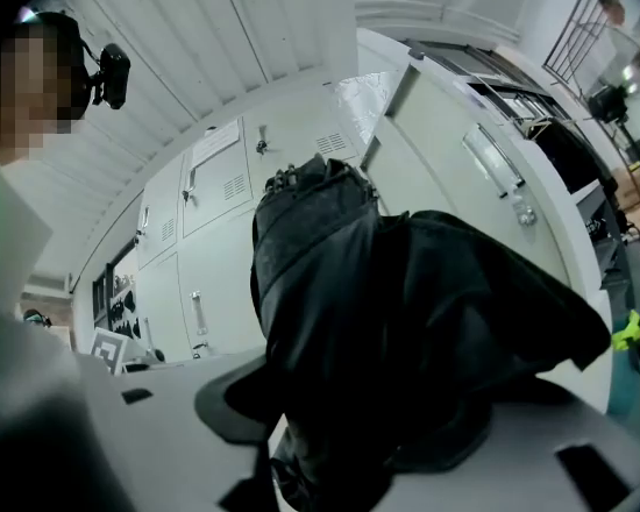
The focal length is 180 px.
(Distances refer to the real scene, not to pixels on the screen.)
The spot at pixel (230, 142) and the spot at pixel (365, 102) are 47.6cm apart.
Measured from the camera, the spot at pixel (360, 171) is 38.3cm away.
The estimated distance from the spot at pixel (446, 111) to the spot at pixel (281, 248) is 27.5cm.
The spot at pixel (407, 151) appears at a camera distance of 24.5cm.
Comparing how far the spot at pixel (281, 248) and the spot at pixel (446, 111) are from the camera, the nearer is the spot at pixel (281, 248).
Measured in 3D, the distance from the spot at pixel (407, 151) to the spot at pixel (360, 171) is 14.9cm.
